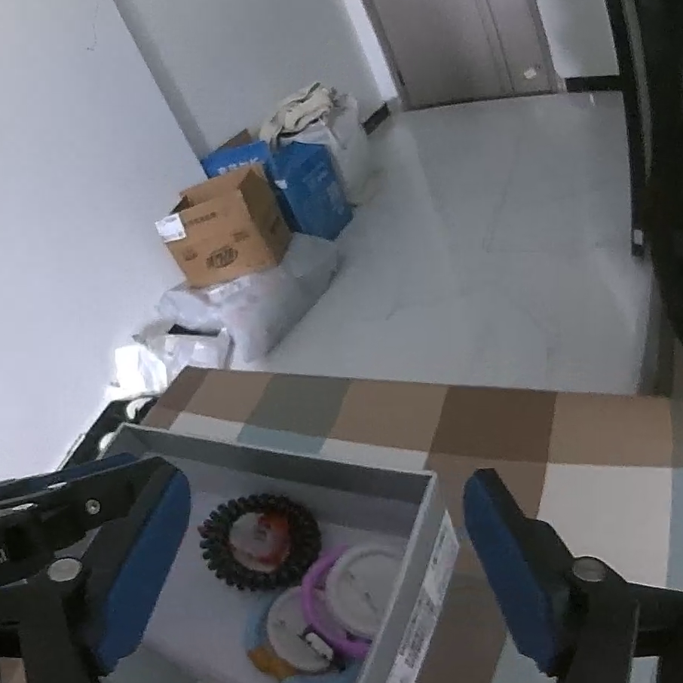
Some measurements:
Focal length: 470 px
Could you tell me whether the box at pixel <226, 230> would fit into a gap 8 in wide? no
